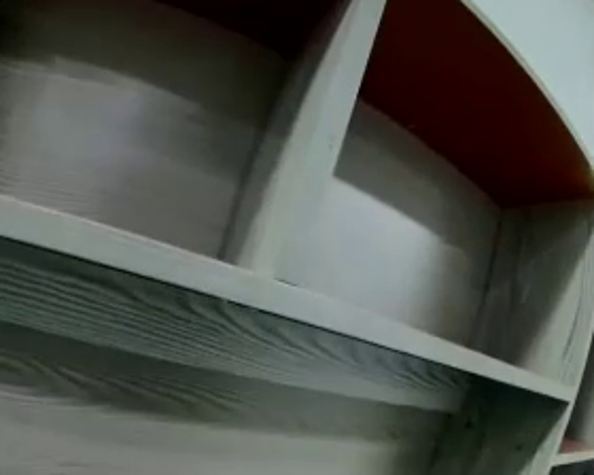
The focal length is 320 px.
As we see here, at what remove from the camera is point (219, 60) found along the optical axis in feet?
0.836

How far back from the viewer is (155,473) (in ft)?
0.629

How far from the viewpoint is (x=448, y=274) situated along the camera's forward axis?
0.330 meters

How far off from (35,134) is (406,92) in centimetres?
28.7

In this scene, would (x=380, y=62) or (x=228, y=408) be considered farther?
(x=380, y=62)

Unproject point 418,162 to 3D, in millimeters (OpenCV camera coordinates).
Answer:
(122, -81, 327)

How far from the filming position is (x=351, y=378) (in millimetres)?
251

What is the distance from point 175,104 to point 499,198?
1.179 ft

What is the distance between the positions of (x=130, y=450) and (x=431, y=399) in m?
0.292

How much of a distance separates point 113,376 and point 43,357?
51 millimetres

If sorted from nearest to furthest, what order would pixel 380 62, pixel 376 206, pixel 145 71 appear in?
1. pixel 145 71
2. pixel 380 62
3. pixel 376 206

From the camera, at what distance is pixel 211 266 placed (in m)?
0.102

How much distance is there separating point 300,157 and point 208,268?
0.056 meters

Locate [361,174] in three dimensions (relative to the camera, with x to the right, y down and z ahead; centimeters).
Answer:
(5.7, -5.7, 29.5)

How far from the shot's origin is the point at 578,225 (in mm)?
282

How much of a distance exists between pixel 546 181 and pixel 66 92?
42.8cm

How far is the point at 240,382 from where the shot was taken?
228 mm

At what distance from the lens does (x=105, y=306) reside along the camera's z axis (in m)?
0.184

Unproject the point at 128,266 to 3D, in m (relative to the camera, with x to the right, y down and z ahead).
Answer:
(-0.051, 0.007, 0.092)

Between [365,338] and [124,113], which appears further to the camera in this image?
[124,113]

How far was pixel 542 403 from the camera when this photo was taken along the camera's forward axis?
0.765 ft

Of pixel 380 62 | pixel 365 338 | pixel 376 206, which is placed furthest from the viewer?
pixel 376 206
